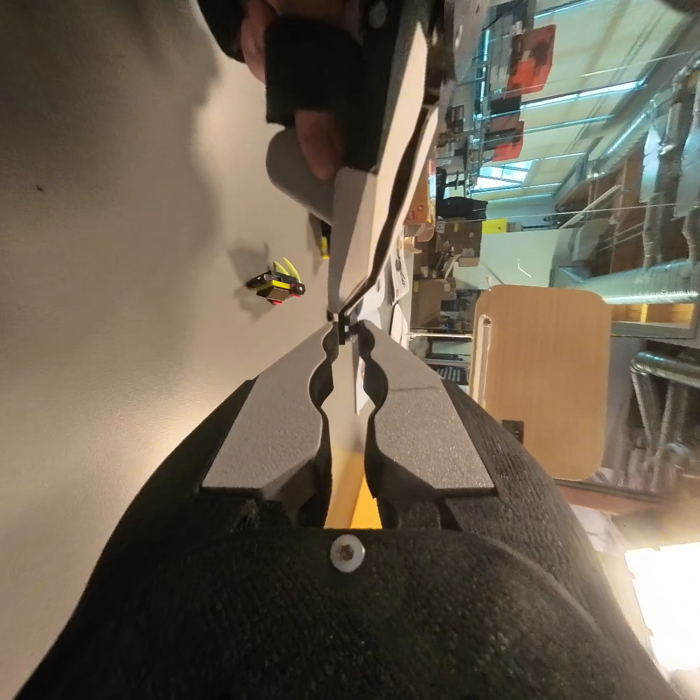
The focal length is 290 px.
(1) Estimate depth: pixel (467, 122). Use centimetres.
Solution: 398.7 centimetres
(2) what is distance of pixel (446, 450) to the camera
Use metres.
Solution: 0.072 metres
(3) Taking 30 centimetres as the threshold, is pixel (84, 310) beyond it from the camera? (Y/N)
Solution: N
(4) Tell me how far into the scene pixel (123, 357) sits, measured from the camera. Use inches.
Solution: 4.8 inches
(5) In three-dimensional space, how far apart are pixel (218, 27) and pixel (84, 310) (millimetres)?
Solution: 134 millimetres
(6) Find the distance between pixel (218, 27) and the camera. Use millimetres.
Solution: 128 millimetres
